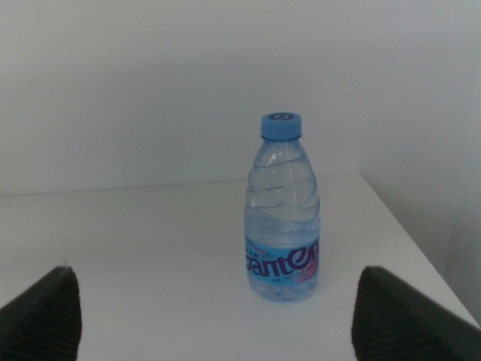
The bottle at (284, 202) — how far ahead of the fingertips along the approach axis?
23.9cm from the fingertips.
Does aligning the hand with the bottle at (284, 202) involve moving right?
yes
